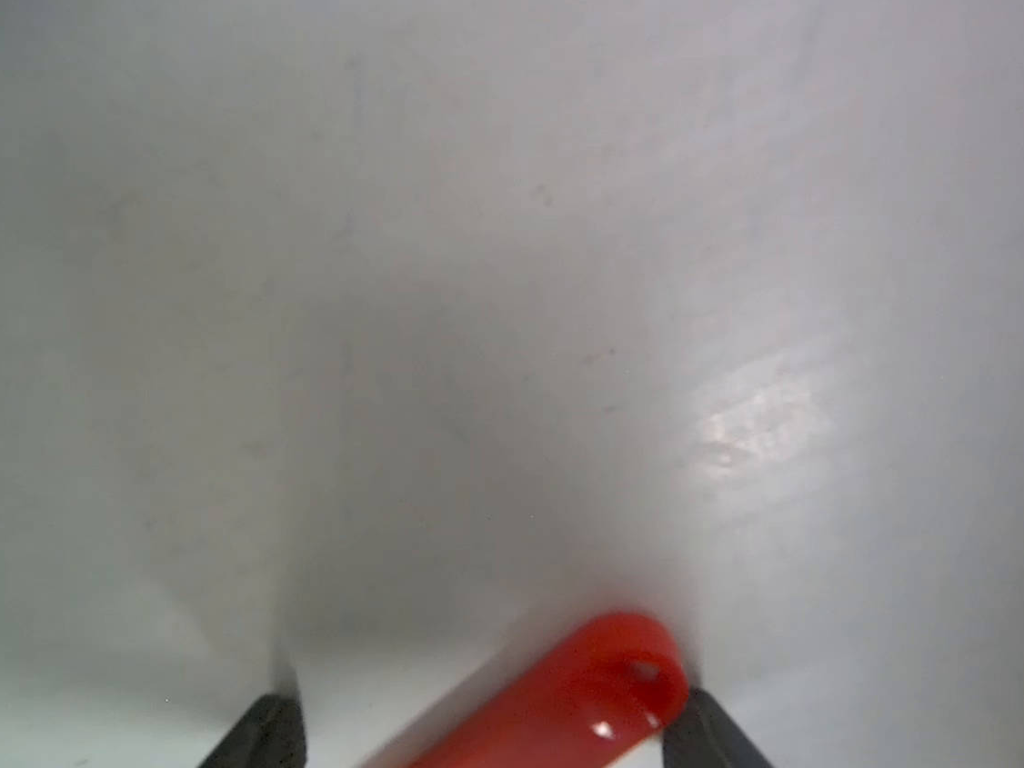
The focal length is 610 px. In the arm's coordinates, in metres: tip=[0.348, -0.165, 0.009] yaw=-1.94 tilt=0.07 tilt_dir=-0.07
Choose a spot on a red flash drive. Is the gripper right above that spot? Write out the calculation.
Red flash drive: pixel (525, 758)
Where the gripper would land: (494, 721)
Error right in the image ≈ 0.004 m
Error up in the image ≈ 0.000 m
Image right, in the arm's axes = (cos(yaw), sin(yaw)) = (cos(-1.94), sin(-1.94)) = (-0.361, -0.933)
Image up, in the arm's axes = (-sin(yaw), cos(yaw)) = (0.933, -0.361)
Move = error right × image right + error up × image up = 0.004 × (-0.361, -0.933) + 0.000 × (0.933, -0.361) = (-0.001, -0.004) m
Target = tip + move = (0.348, -0.165) + (-0.001, -0.004) = (0.347, -0.169) m
Distance to move = √((-0.001)² + (-0.004)²) = 0.004 m
Lined up (within 0.02 m)? 0.004 < 0.02, so yes
